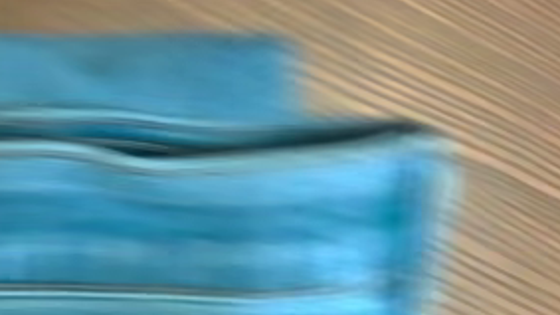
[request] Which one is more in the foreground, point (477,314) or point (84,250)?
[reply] point (84,250)
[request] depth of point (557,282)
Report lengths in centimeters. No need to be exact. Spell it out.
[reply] twenty-seven centimetres
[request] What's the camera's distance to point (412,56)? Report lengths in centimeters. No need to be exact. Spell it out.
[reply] twenty-six centimetres
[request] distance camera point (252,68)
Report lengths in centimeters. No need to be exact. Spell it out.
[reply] twenty-three centimetres
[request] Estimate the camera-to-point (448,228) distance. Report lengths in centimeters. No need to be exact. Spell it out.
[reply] twenty-six centimetres
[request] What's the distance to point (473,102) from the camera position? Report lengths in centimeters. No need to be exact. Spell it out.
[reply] twenty-seven centimetres
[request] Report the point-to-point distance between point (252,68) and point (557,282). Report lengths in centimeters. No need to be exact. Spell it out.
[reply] fifteen centimetres
